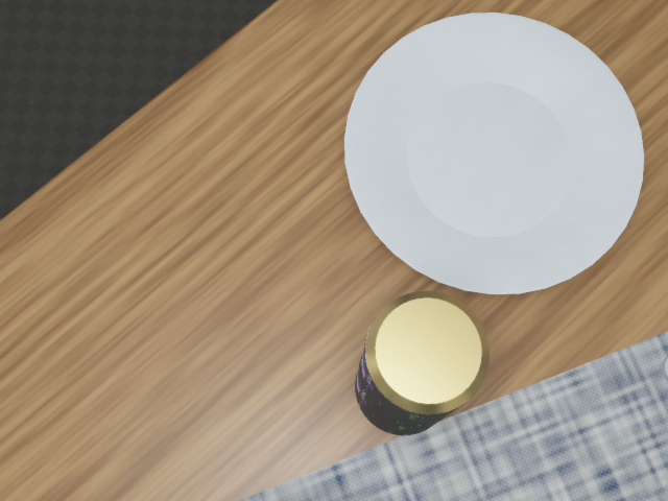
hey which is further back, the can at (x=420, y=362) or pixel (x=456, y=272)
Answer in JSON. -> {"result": "pixel (x=456, y=272)"}
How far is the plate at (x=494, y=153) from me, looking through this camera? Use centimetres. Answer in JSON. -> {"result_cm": 56.9}
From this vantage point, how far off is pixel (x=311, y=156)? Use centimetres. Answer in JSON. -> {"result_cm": 57.1}
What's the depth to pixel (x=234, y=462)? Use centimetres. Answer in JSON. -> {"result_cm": 52.5}
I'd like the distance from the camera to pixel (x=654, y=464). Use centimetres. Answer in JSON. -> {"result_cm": 52.5}
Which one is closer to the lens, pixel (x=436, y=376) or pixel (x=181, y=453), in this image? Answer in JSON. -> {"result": "pixel (x=436, y=376)"}
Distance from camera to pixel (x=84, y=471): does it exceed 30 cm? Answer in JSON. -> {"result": true}
